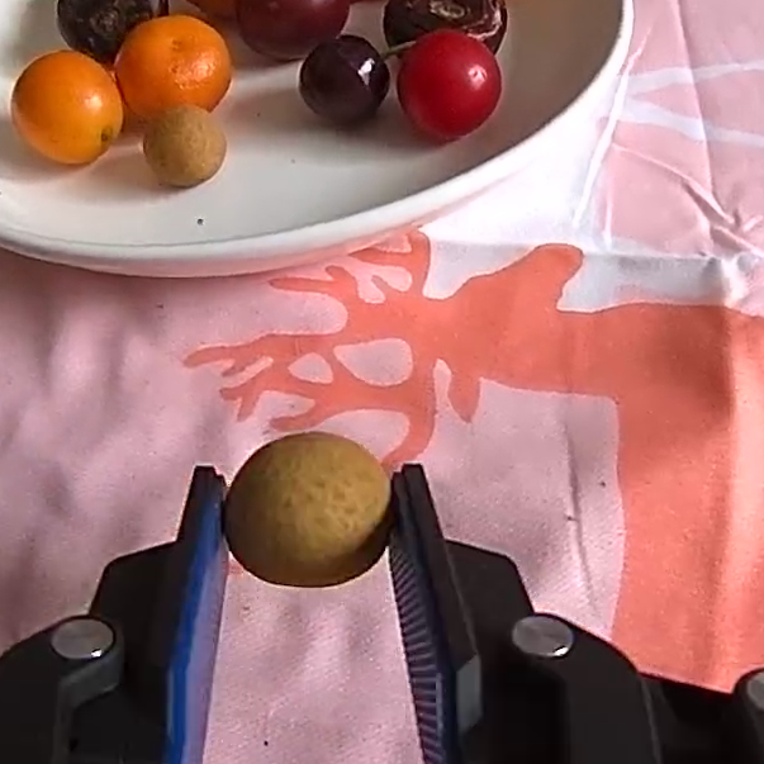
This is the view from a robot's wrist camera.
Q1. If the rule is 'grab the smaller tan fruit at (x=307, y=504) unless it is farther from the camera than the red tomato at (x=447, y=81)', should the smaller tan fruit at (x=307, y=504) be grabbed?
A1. yes

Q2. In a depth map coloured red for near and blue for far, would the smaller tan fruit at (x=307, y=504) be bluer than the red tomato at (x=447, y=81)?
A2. no

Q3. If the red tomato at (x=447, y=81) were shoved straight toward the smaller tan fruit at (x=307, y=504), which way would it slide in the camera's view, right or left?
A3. left

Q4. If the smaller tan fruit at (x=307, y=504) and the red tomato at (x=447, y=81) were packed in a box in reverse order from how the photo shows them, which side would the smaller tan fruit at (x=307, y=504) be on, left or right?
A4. right

